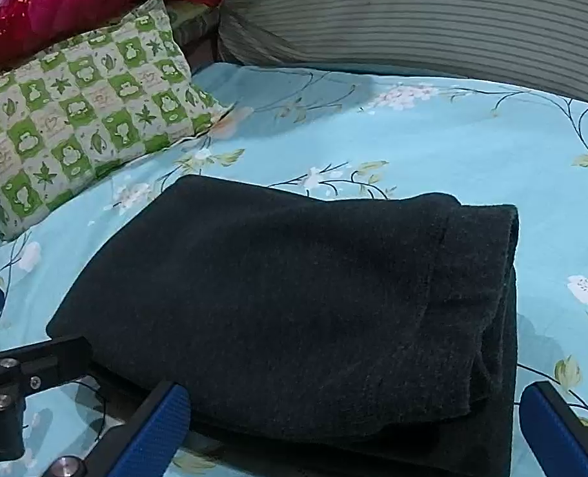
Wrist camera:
Find the distance between the striped grey bolster near (552, 7) and the camera. Report lengths in m.
0.290 m.
Find the distance between pixel (79, 262) and the camera. Report lengths in m.
0.282 m.
Find the distance between pixel (171, 162) and the camera. Report lengths in m.
0.396 m.
Find the distance between pixel (215, 120) and the camera. Report lengths in m.
0.464 m.
Find the distance between pixel (249, 396) and the camera. Report lengths in m.
0.138 m.
Find the distance between pixel (139, 365) and the camera. Report lengths in m.
0.159 m.
Pixel (386, 228) or pixel (419, 295), which one's closer?
Pixel (419, 295).
